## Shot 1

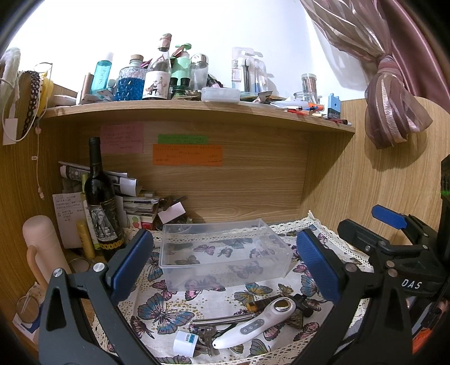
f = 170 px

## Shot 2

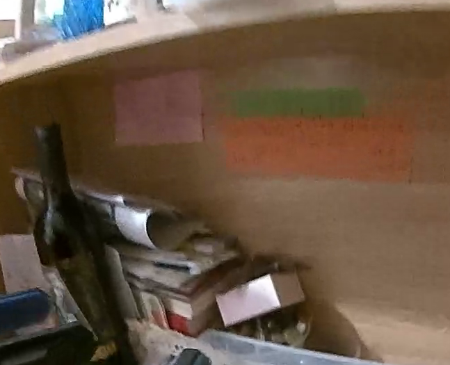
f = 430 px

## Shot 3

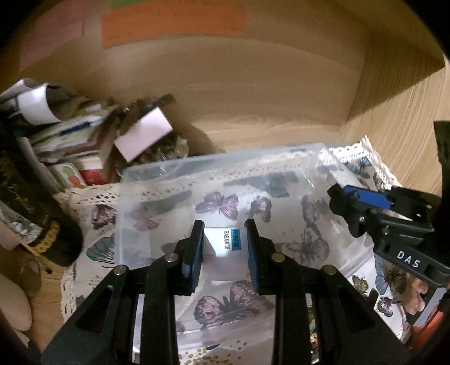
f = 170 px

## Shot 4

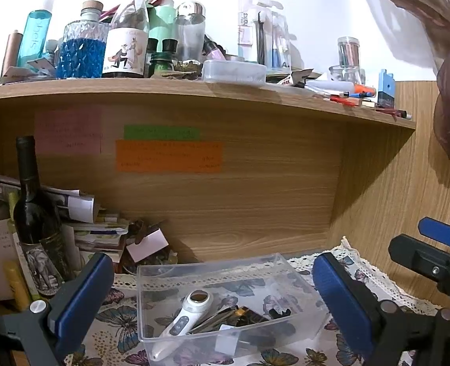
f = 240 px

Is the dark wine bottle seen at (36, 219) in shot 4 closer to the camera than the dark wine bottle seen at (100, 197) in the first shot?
yes
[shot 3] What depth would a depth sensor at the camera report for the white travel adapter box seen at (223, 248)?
9.9 cm
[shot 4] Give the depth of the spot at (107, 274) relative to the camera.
9.0 cm
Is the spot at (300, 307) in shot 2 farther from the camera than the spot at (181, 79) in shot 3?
yes
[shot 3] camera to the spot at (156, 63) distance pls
18.6 cm
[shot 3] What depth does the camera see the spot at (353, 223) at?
11.4 cm
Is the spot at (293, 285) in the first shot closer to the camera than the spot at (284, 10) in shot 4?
yes
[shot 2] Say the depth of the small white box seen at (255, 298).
42.5 cm
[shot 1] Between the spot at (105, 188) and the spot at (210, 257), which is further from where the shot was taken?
the spot at (210, 257)
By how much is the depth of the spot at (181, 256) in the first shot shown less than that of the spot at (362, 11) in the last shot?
7.7 cm
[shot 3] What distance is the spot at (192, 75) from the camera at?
21.7 cm
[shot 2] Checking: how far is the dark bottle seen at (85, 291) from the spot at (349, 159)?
29.6 cm
